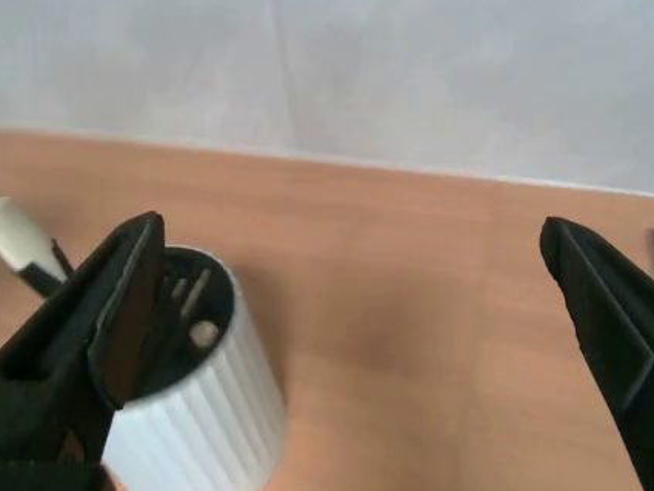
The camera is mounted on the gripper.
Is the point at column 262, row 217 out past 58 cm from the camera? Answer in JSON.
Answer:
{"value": true}
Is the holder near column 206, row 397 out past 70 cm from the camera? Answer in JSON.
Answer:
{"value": false}
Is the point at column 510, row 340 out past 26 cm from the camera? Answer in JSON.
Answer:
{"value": true}
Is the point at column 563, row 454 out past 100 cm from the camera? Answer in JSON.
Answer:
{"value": false}
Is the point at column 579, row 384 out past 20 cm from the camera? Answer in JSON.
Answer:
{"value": true}
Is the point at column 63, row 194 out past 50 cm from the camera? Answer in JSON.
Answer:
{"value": true}
